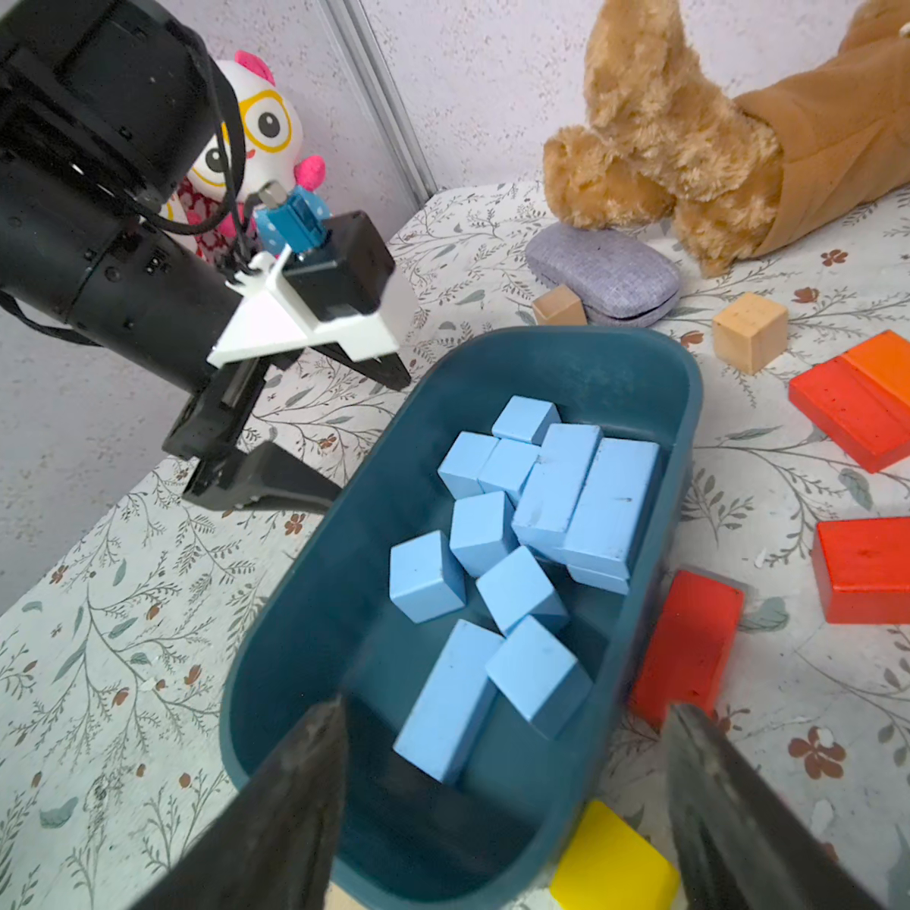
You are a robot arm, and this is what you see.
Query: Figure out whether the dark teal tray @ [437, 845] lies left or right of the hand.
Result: Left
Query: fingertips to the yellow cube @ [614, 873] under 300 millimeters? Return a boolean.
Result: True
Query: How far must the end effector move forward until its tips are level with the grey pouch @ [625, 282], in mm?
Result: 296 millimeters
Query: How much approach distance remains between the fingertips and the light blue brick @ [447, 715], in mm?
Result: 83 millimeters
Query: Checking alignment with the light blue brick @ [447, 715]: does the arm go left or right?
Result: Left
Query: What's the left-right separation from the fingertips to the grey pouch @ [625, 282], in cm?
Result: Right 8 centimeters
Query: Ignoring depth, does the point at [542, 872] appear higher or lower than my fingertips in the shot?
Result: Lower
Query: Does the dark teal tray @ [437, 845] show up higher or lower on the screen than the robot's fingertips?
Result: Lower
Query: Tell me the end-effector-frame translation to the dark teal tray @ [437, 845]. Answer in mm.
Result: Left 28 millimeters, down 134 millimeters, forward 51 millimeters
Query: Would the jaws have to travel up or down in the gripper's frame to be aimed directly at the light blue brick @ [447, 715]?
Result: Down
